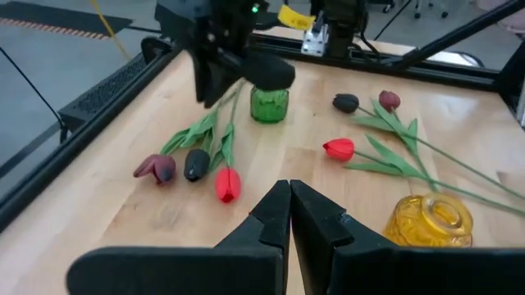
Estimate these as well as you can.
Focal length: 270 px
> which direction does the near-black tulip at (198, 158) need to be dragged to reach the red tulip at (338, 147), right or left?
Right
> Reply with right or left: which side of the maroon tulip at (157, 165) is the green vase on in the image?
Right
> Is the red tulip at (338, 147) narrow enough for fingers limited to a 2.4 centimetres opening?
No
